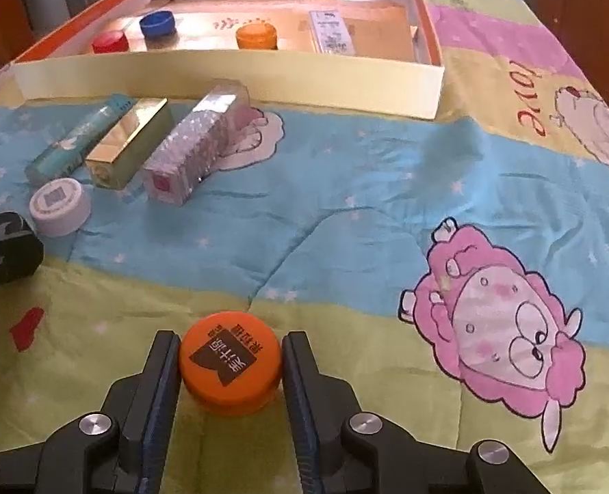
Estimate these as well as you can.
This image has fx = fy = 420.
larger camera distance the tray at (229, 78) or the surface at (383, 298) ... tray at (229, 78)
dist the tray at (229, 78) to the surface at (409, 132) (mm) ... 107
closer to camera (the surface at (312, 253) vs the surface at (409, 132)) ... surface at (312, 253)
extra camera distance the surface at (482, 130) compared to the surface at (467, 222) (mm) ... 40
